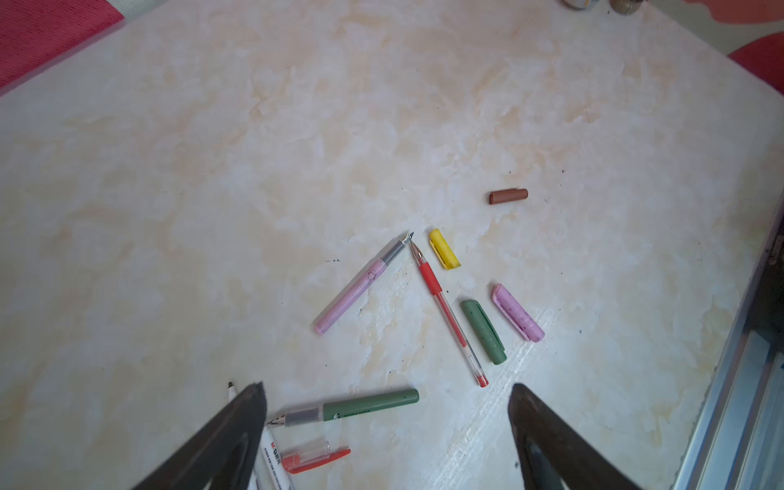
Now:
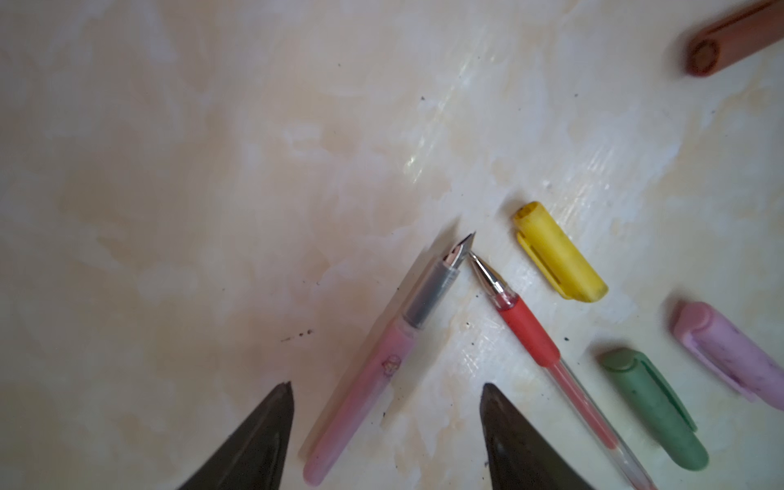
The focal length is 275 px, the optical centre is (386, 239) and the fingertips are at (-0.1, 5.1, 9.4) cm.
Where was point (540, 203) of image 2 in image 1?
[438, 230]
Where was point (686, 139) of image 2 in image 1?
[491, 224]
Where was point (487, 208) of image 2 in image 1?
[419, 229]
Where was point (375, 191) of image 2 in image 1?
[380, 212]
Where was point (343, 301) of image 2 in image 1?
[356, 250]
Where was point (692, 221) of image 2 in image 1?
[496, 254]
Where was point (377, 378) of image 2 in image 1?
[365, 279]
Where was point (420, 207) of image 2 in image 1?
[395, 222]
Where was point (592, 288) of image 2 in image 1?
[454, 262]
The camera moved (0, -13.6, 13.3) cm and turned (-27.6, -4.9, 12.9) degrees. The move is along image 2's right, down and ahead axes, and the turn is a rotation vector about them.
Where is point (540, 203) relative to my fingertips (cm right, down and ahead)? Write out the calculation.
In image 1: (438, 230)
Lens distortion: small
Corrected for the turn = (438, 230) rotated by (27.6, 4.9, -12.9) degrees = (453, 65)
Disparity in y = 65 - 203 = -138 px
Pixels from centre = 65 - 239 = -174 px
Depth = (focal length · move down - pixels from centre · move ahead) / disparity = (275 · (-13.6) - (-174) · 13.3) / (-138) = (-3740 - (-2314.2)) / (-138) = -1425.8 / (-138) = 10.3 cm
Right of the camera ≈ 5.8 cm
Down from the camera ≈ -1.2 cm
From the fingertips = (right, down, depth) - fingertips = (5.8, -1.2, 10.3) - (-0.1, 5.1, 9.4) = (5.9, -6.3, 0.9) cm
Would closing now pinch that exact spot? no
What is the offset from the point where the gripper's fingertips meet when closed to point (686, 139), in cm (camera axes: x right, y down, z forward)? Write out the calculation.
In image 1: (491, 224)
Lens distortion: small
Corrected for the turn = (491, 224) rotated by (27.6, 4.9, -12.9) degrees = (518, 38)
Disparity in x = 518 - 686 = -168 px
Pixels from centre = 518 - 386 = 132 px
Depth = (focal length · move right - pixels from centre · move ahead) / disparity = (275 · 0 - 132 · 13.3) / (-168) = (0 - 1755.6) / (-168) = -1755.6 / (-168) = 10.4 cm
Right of the camera ≈ 11.4 cm
Down from the camera ≈ -3.6 cm
From the fingertips = (right, down, depth) - fingertips = (11.4, -3.6, 10.4) - (-0.1, 5.1, 9.4) = (11.5, -8.7, 1.0) cm
Would closing now pinch that exact spot? no
